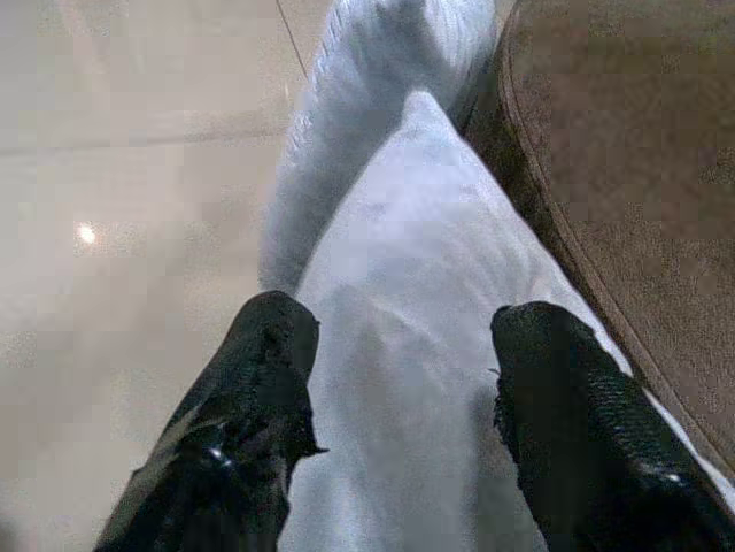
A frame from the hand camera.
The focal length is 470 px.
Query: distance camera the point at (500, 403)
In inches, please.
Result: That's 4 inches.
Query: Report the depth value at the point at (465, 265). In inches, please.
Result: 6 inches.
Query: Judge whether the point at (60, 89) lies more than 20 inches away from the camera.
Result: Yes
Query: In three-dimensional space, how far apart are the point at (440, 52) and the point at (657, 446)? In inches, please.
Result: approx 11 inches
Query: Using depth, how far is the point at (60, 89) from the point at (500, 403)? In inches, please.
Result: I get 38 inches.
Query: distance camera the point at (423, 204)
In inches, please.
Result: About 7 inches.
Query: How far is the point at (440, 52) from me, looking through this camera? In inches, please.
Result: Close to 12 inches.
